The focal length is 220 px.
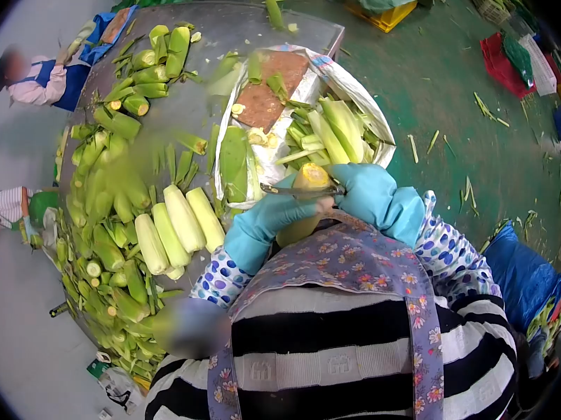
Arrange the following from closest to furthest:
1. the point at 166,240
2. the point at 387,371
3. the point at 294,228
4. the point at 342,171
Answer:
the point at 387,371, the point at 342,171, the point at 294,228, the point at 166,240

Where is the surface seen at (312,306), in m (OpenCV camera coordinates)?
(0.028, 0.084, 0.172)

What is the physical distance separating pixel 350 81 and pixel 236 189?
0.42 meters

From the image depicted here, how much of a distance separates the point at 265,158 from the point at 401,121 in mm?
1218

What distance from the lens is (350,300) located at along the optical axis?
0.17 meters

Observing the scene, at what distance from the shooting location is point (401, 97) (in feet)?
3.94

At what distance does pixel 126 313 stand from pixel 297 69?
1.03 m

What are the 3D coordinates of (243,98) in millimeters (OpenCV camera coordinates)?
(-93, -283, 491)

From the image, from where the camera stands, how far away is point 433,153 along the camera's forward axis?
1.23 meters

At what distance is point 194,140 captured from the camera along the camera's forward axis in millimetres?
563

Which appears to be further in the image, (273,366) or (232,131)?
(232,131)

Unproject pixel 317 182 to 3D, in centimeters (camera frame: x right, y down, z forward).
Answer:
(5.6, -4.1, 32.3)

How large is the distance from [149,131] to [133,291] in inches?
24.31

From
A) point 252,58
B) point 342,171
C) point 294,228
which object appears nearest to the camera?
point 342,171

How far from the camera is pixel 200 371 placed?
0.519ft

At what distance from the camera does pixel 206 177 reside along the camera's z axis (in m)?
0.60

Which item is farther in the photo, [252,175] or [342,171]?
[252,175]

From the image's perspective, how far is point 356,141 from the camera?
0.54 m

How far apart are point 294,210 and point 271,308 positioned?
0.595 ft

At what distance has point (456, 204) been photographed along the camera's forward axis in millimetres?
1238

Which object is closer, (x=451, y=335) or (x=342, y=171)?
(x=451, y=335)

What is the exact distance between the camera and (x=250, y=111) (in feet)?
1.61

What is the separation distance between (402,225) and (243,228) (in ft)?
0.82
